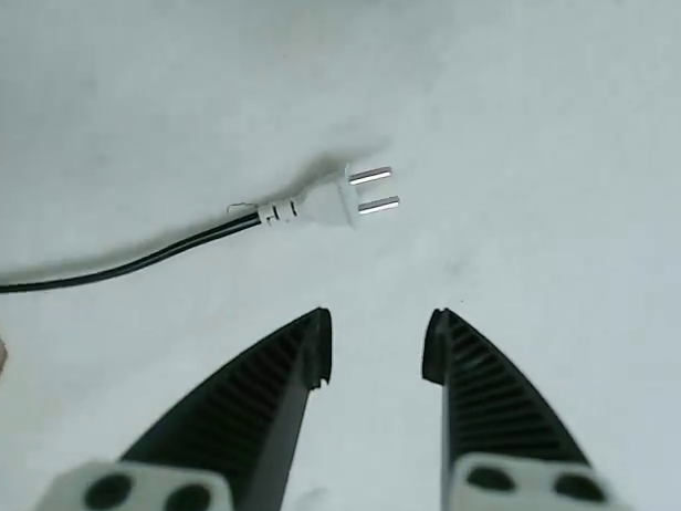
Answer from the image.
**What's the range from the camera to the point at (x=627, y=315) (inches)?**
The depth is 10.4 inches.

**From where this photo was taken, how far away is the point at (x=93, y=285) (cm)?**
Looks like 20.9 centimetres.

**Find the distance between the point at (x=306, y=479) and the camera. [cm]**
27.1 centimetres.

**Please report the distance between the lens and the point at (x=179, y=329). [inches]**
I'd estimate 8.8 inches.

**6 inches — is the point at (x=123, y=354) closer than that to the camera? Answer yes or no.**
no

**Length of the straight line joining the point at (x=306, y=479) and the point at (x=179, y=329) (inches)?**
They're about 4.4 inches apart.

